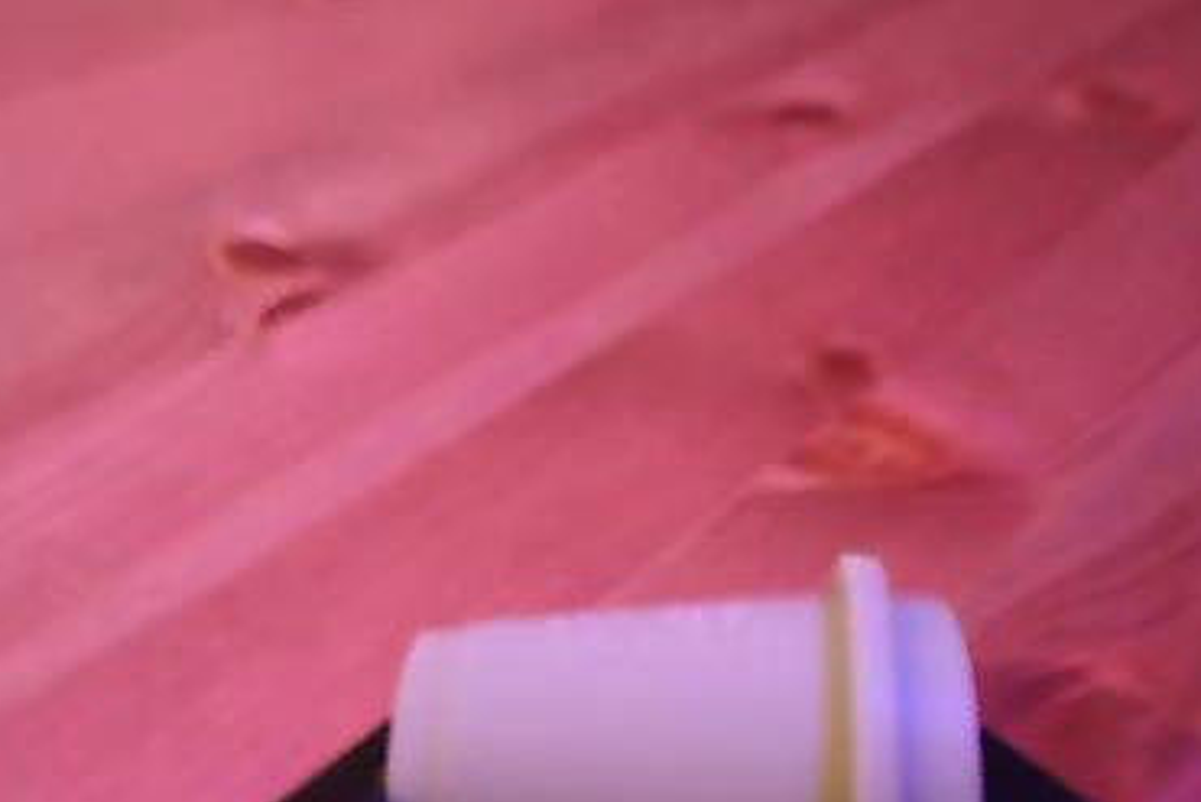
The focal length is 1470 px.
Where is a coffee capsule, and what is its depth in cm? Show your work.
Position in the image: (683, 800)
Opposite edges: (387, 795), (981, 795)
Apparent span = 981 - 387 = 594 px
True span: about 4.3 cm
Distance from the camera = focal length * true span / apparent span = 1470 * 4.3 / 594 = 10.6 cm
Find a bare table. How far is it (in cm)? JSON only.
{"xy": [533, 157], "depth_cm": 36.1}
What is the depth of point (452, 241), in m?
0.330
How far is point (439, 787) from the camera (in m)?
0.109
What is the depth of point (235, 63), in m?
0.363
